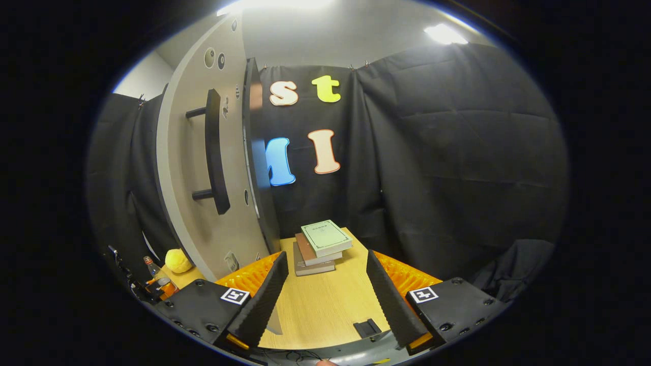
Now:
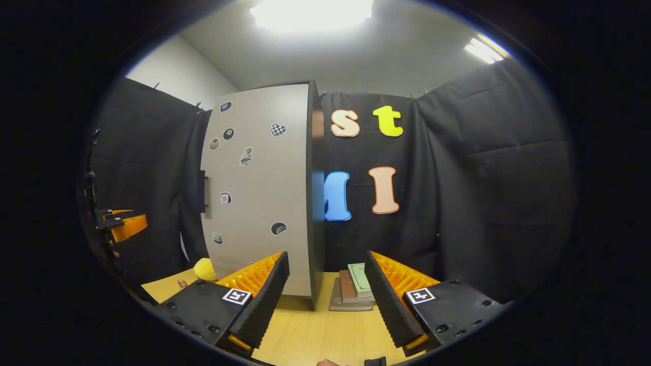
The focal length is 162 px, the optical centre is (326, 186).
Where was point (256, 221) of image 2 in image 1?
hidden
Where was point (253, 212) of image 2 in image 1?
hidden
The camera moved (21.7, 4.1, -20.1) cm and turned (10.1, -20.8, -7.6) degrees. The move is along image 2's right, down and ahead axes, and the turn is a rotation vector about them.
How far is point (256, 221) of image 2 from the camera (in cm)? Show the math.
Same point in image 1: hidden, so can't triangulate
Estimated depth ~ 35.9 cm
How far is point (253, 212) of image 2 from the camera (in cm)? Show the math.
Same point in image 1: hidden, so can't triangulate
Estimated depth ~ 36.1 cm
